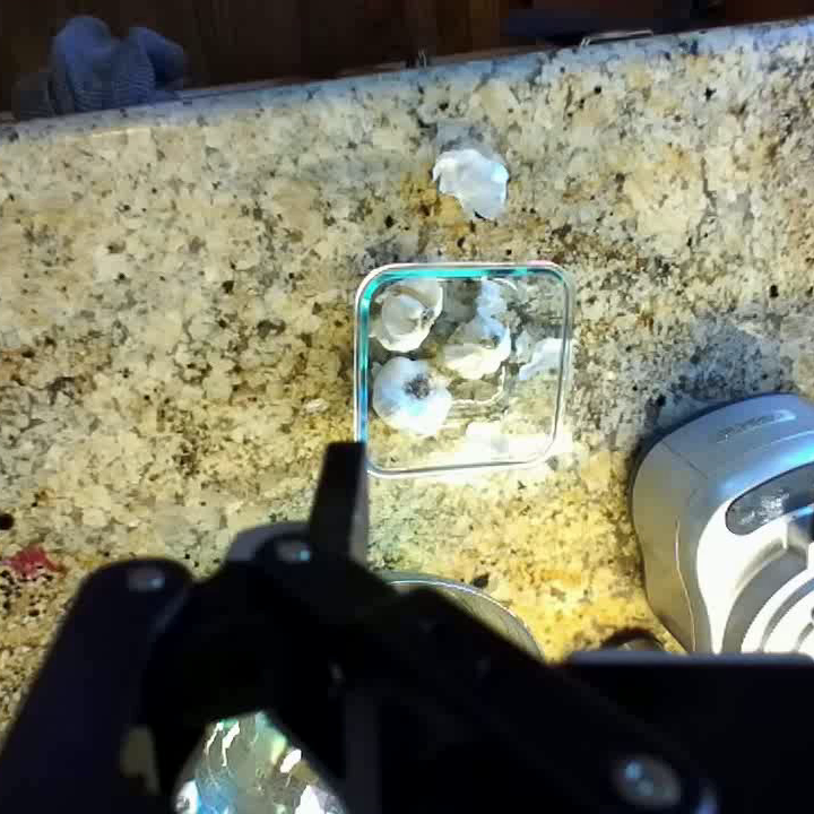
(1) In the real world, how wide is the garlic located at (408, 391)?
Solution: 6.1 cm.
